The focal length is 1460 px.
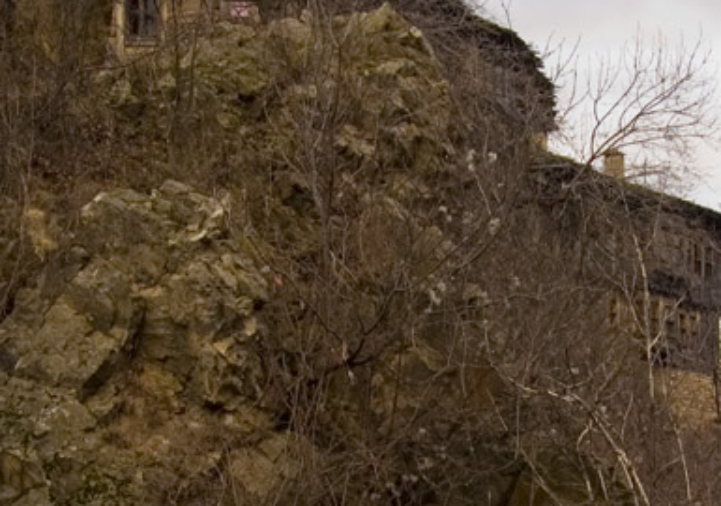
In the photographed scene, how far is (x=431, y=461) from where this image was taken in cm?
1313

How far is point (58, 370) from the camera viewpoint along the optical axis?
12671mm

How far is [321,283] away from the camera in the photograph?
528 inches

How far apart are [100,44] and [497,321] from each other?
6160 mm

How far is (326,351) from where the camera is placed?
1329 cm

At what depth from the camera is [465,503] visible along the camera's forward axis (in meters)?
13.1

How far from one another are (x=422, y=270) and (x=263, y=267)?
1.54 metres

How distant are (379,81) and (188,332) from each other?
3776mm

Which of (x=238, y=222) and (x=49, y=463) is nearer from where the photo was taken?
(x=49, y=463)

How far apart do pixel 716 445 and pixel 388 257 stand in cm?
330

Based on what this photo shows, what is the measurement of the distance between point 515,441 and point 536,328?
1.26 meters

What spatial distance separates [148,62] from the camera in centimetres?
1602

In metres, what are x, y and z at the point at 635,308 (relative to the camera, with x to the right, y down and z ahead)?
(2.33, 0.48, 12.84)

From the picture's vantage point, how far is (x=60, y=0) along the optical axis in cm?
1624

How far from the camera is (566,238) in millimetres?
16910

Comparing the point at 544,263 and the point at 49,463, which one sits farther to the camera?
the point at 544,263

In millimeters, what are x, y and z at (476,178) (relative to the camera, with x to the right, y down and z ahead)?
(1149, -741, 14927)

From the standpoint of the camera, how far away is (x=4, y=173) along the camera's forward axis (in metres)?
14.7

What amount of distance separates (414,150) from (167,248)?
3040 mm

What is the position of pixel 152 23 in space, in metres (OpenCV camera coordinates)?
(-2.59, -2.87, 18.13)
